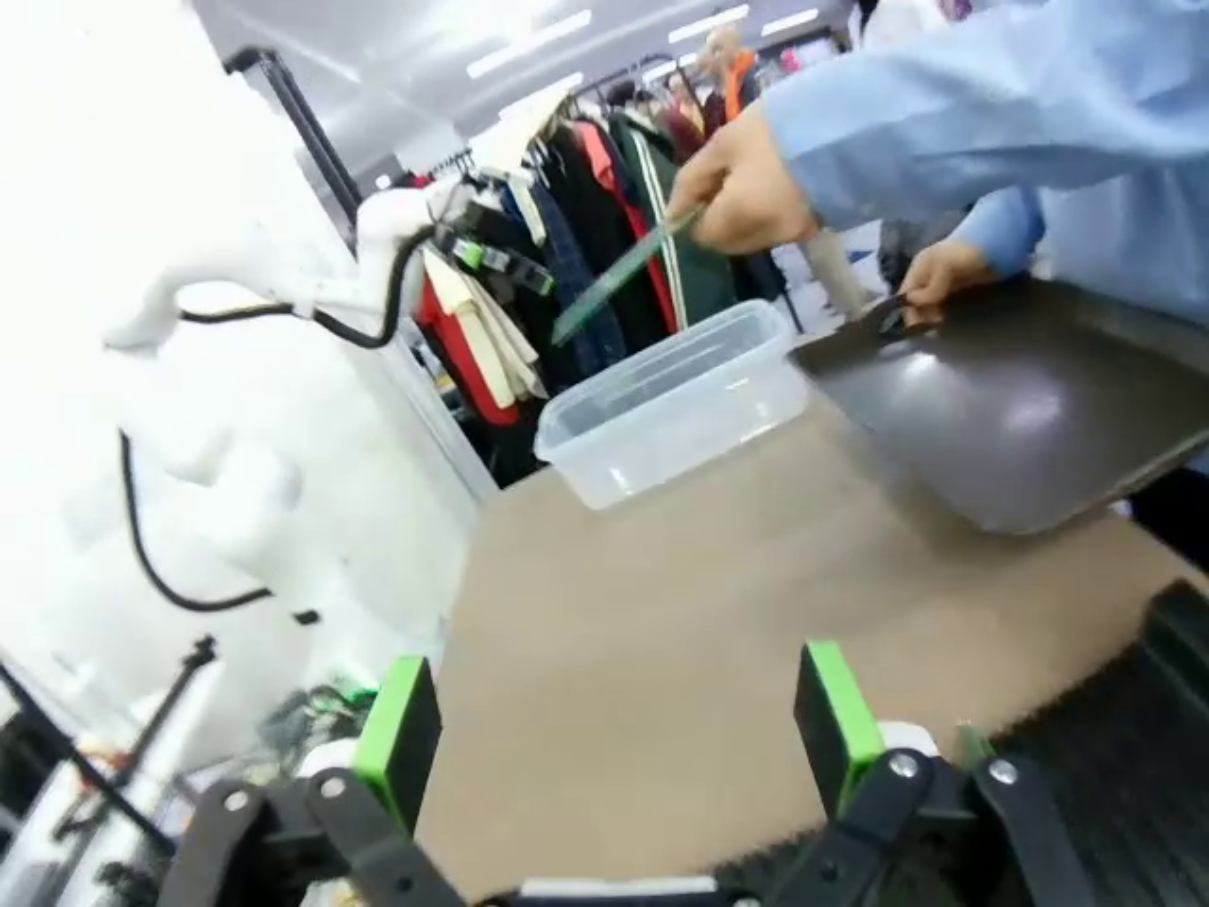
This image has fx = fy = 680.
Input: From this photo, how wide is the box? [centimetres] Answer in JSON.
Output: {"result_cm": 29.0}
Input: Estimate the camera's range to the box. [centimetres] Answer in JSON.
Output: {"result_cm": 72.4}
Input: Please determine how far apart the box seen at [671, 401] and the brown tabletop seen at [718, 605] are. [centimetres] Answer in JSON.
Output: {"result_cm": 25.4}
